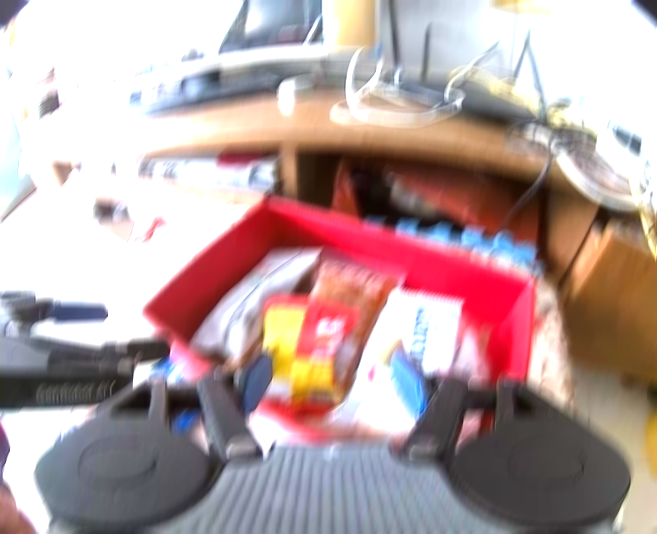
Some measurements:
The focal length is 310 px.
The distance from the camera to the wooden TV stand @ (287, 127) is 0.322 meters.
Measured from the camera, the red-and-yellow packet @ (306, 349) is 0.224 meters away.
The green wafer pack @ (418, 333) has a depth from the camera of 0.207 meters.
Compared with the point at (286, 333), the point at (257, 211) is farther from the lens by 0.078 meters.
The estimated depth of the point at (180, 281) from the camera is 0.248 meters.
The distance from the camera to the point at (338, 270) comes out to 0.291 meters.
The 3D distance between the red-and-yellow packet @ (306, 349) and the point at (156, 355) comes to 0.108 meters.
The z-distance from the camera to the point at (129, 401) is 0.067 meters.
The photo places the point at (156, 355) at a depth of 0.169 meters.
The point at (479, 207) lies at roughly 0.379 meters from the camera.
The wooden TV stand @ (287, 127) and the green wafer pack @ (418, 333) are 0.271 meters apart.
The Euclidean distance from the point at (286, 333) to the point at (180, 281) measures 0.108 meters.
